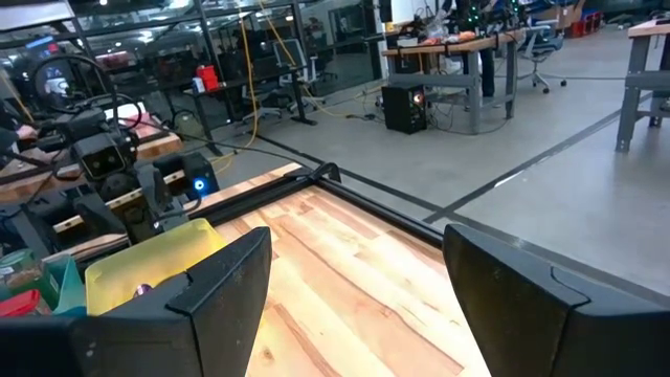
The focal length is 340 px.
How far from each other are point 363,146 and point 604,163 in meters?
2.013

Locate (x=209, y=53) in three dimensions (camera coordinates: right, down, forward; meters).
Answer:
(-1.469, -1.612, 4.079)

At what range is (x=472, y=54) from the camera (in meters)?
3.112

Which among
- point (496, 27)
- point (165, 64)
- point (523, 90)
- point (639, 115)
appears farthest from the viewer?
point (523, 90)

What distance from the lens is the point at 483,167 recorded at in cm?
269.2

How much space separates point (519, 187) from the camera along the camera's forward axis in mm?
2336

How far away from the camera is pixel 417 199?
2.406 m

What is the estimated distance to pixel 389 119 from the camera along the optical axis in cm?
382.7

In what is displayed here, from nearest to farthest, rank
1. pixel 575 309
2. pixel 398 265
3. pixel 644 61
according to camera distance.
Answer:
pixel 575 309
pixel 398 265
pixel 644 61

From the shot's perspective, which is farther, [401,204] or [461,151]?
[461,151]

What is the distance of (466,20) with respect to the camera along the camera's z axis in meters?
3.133

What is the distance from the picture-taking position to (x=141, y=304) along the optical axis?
0.200ft

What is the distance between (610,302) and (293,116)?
5238mm

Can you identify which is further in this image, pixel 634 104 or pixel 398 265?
pixel 634 104

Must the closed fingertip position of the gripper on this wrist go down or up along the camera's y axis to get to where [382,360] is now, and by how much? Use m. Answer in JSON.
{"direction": "down", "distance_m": 0.167}

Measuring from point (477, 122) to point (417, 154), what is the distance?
2.593 feet

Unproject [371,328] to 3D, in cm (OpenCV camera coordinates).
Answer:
(4.6, 16.7, 40.8)

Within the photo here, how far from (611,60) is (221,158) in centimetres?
521.6

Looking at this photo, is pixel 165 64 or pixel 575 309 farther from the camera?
pixel 165 64

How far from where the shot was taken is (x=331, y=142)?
12.664 ft

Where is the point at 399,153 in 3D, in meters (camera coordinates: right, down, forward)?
(0.634, -0.331, 3.241)

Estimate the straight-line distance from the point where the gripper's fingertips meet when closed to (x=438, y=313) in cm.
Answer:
35.0

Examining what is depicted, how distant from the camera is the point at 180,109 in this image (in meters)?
4.192

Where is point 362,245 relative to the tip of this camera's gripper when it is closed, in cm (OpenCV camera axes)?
(3.9, 7.5, 45.1)

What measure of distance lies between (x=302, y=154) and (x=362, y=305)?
322.9 centimetres

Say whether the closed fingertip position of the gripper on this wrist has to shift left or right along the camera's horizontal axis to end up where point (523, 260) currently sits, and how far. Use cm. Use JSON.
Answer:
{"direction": "right", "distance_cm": 3.6}

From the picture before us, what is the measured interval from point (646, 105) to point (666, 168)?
41.25 inches
